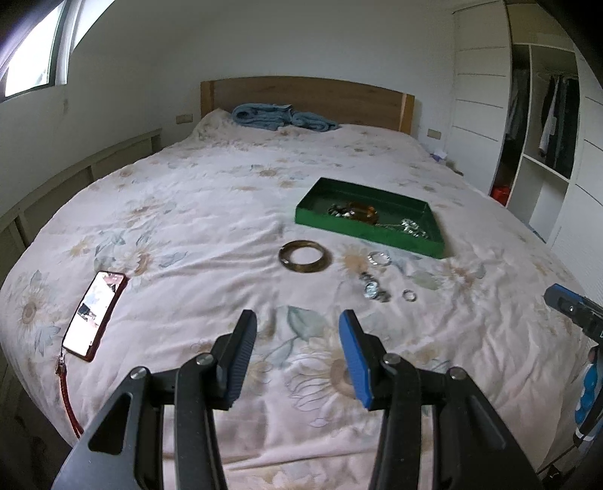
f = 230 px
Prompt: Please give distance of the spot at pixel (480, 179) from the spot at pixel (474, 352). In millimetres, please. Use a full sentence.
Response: Measured in 3D, the distance from the spot at pixel (480, 179) to the spot at pixel (474, 352) is 1942 mm.

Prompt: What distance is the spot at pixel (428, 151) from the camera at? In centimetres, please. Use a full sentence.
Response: The range from the camera to the spot at pixel (428, 151) is 189.5 cm.

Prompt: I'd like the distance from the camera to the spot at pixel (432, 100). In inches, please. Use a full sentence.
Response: In this image, the depth of the spot at pixel (432, 100) is roughly 62.1 in.

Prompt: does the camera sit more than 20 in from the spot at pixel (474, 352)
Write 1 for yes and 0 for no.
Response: 0

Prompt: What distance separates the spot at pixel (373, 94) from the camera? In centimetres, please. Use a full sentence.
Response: The camera is separated from the spot at pixel (373, 94) by 155.9 cm.

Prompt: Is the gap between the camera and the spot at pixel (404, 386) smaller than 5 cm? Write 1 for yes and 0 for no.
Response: 0

